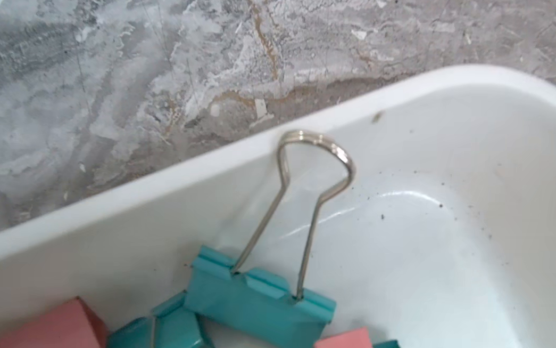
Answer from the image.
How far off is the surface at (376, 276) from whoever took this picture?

The depth is 14.4 centimeters.

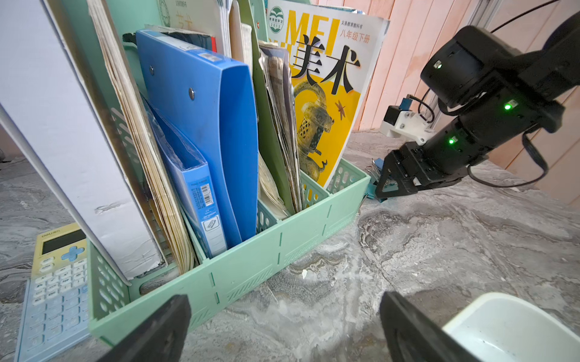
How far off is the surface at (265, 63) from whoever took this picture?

The depth is 15.7 centimeters.

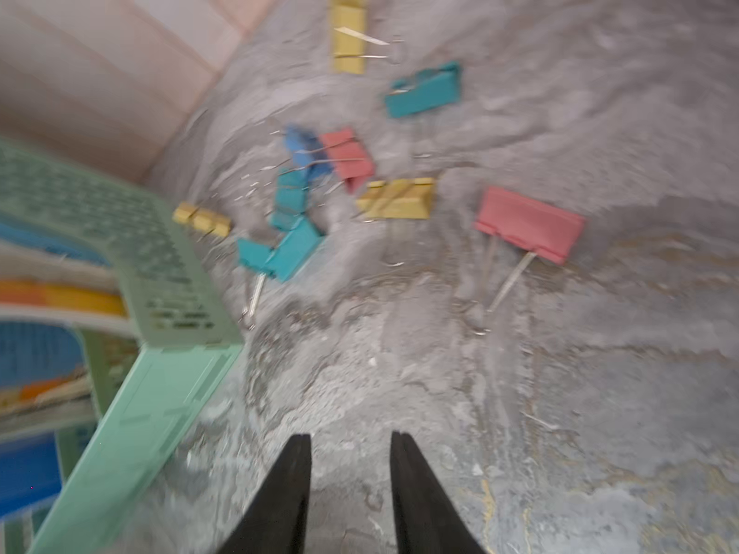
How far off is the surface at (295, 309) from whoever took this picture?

The depth is 27.1 centimeters.

